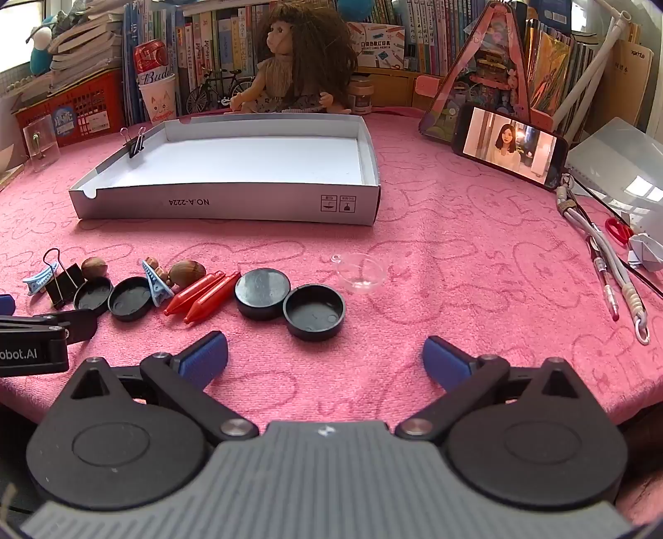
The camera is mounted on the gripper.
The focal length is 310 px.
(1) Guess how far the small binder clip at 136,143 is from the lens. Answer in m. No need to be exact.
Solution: 0.33 m.
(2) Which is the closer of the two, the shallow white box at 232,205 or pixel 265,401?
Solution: Pixel 265,401.
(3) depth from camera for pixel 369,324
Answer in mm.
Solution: 171 mm.
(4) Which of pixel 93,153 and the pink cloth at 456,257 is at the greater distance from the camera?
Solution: Pixel 93,153.
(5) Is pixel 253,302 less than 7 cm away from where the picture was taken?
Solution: No.
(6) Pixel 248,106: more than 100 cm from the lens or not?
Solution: No.
